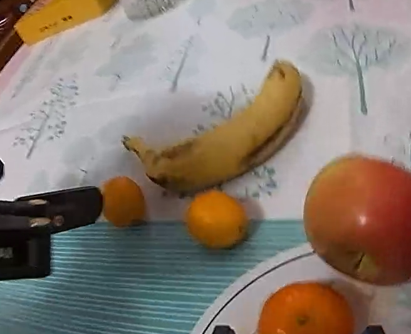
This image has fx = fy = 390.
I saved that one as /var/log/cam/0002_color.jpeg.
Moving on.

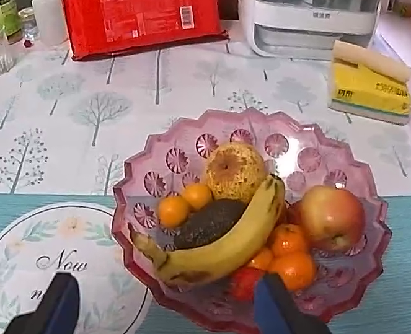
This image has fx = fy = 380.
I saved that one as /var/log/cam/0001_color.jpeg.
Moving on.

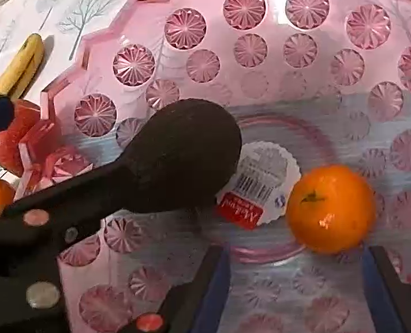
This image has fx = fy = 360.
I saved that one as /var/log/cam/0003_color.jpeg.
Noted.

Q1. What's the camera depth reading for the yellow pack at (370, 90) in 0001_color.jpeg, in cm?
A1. 54.2

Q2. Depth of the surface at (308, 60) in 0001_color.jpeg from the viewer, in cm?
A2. 68.8

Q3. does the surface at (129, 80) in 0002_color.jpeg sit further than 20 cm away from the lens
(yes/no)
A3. yes

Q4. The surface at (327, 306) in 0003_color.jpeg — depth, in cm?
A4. 15.4

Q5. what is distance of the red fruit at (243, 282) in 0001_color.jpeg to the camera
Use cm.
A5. 32.0

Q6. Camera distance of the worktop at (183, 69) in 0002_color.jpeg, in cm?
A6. 36.5

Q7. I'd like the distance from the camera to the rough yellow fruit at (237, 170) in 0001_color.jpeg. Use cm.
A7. 39.5

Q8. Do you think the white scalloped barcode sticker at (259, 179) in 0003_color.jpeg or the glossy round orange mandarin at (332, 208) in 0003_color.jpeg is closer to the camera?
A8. glossy round orange mandarin

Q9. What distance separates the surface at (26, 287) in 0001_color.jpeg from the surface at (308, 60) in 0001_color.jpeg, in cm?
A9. 60.9

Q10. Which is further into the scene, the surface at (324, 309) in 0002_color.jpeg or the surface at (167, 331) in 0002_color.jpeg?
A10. surface at (167, 331) in 0002_color.jpeg

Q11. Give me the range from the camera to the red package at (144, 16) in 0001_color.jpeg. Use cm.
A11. 64.4

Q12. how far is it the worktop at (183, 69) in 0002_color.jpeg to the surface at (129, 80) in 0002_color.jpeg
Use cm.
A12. 6.1

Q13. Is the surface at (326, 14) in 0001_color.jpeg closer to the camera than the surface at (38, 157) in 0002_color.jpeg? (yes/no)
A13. no

